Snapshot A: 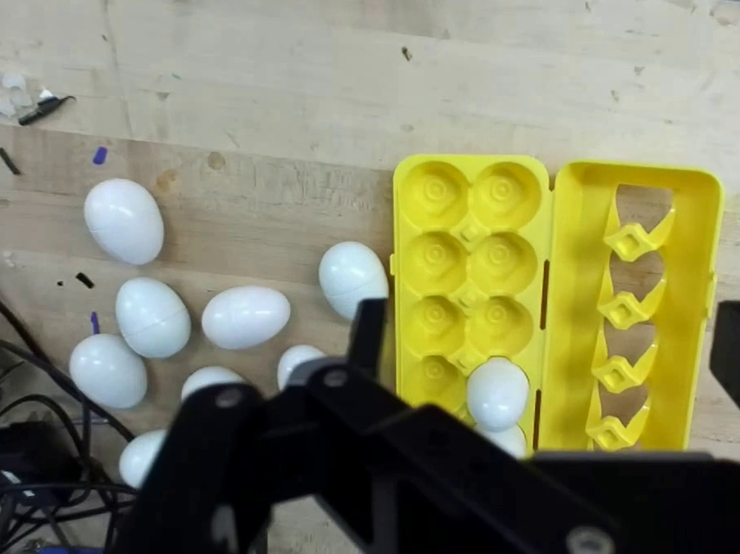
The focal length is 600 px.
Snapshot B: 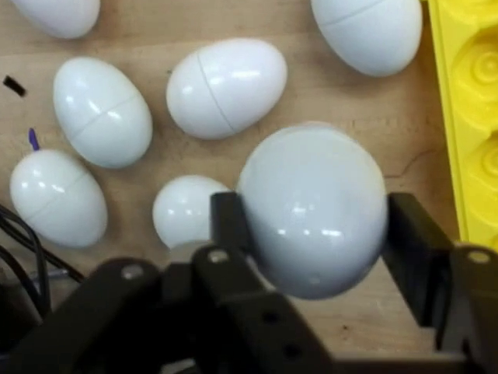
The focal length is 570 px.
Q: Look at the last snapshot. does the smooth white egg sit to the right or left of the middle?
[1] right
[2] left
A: 2
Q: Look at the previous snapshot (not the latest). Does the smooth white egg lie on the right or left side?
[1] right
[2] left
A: 1
